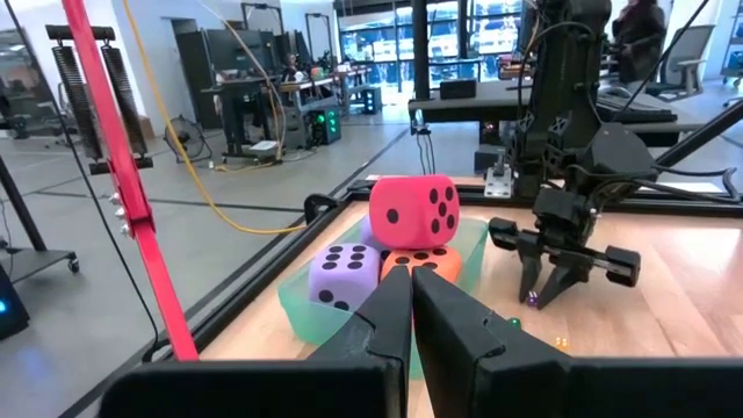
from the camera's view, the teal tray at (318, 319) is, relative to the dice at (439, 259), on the left.
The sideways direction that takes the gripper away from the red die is left.
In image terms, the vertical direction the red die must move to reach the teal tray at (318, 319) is down.
